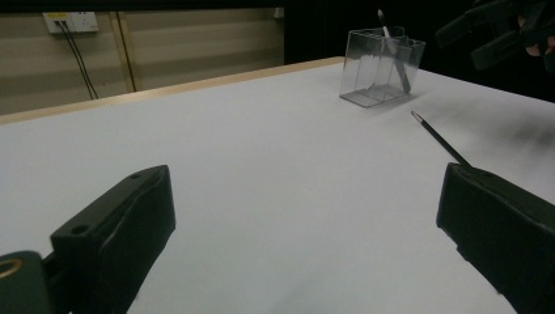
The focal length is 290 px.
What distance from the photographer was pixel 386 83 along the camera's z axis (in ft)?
1.405

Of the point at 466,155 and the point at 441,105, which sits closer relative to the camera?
the point at 466,155

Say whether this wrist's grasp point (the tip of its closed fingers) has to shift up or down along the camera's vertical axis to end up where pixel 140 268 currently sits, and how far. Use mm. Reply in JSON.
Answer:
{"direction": "down", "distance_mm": 21}

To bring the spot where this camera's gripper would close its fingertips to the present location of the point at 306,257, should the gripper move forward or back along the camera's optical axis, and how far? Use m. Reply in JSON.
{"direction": "forward", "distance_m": 0.087}

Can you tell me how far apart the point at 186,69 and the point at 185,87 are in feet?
3.764

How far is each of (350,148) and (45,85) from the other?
4.533ft

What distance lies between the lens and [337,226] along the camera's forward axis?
0.226 meters

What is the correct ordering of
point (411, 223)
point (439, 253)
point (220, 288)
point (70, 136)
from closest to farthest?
point (220, 288) < point (439, 253) < point (411, 223) < point (70, 136)

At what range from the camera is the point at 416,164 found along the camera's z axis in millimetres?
309

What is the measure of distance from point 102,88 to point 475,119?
146.2 cm

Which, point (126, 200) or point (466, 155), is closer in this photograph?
point (126, 200)

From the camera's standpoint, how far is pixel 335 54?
1244mm

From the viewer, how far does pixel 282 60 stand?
1.999 meters

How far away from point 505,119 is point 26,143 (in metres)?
0.622

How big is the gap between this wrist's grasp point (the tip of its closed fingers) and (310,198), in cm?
14.4

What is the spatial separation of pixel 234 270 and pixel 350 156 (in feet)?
0.602

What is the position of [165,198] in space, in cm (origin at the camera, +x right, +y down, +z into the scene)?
(-3.3, 1.2, 8.4)

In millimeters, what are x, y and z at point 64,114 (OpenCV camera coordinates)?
(-275, -55, 363)

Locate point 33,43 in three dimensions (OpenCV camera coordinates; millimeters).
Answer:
(-951, -443, 1097)

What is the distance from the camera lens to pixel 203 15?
1.497 metres

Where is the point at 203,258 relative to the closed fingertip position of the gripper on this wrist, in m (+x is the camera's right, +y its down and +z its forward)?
(-0.061, 0.062, 0.081)

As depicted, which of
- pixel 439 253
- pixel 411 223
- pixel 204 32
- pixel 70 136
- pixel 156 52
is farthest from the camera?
pixel 204 32

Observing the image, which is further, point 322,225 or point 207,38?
point 207,38

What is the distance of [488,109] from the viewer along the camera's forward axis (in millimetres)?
449

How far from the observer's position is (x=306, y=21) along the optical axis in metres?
1.281

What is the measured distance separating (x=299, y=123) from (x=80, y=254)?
1.087 feet

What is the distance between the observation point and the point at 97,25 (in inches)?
47.65
